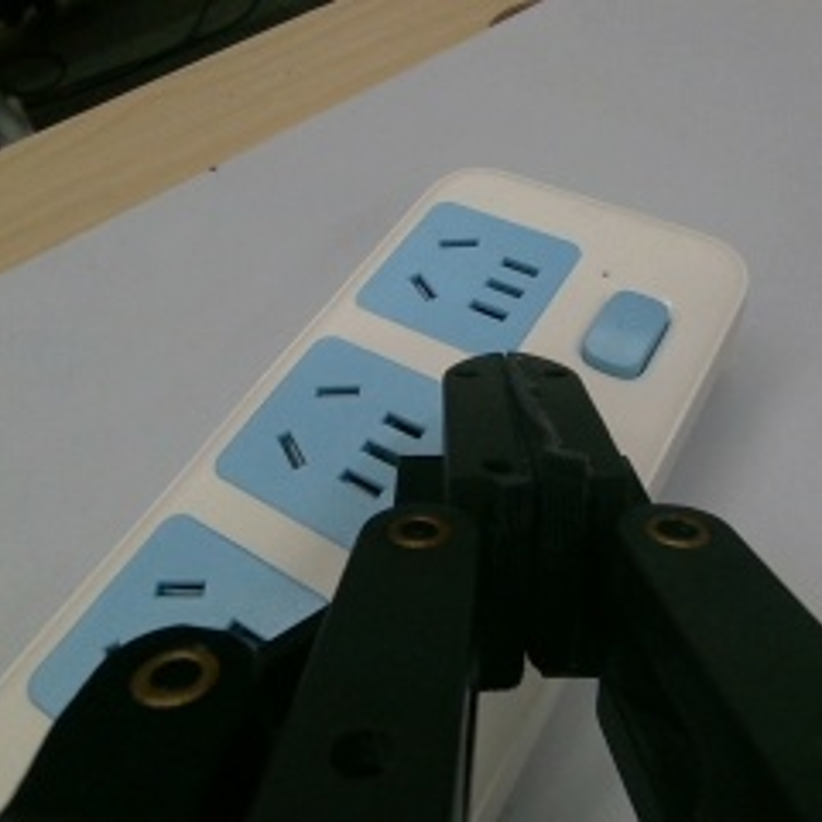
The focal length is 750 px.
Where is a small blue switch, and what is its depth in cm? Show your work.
Location: (621, 340)
Opposite edges: (598, 319), (656, 348)
Size in the image = √((656 - 598)² + (348 - 319)²) = 65 px
Actual size ≈ 1.2 cm
Depth = focal length · actual size / size in the image = 750 · 1.2 / 65 = 13.8 cm
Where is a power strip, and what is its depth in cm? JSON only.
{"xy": [515, 265], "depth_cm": 15.0}
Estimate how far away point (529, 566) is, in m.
0.081
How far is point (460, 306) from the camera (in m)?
0.143
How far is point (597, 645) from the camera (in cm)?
8.2
